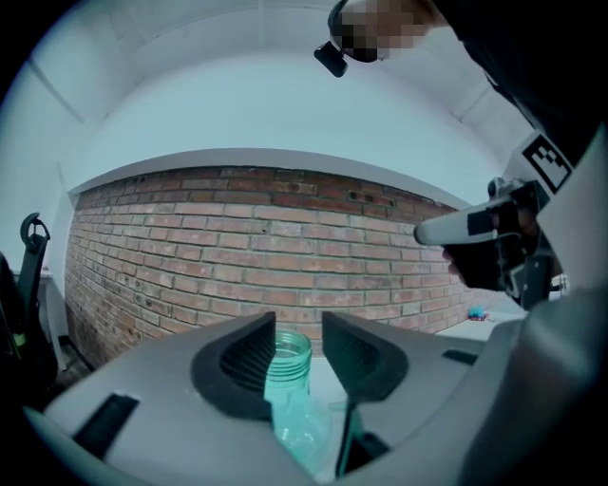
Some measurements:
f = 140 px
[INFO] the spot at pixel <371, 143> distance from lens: 46 cm
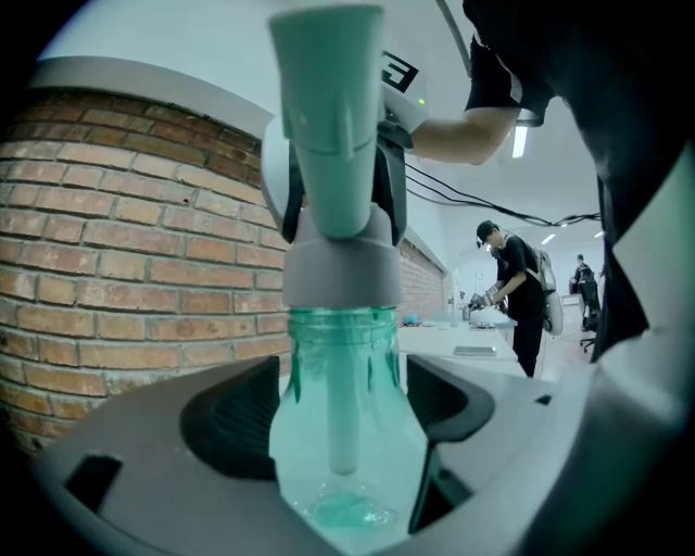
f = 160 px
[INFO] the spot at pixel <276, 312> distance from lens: 43 cm
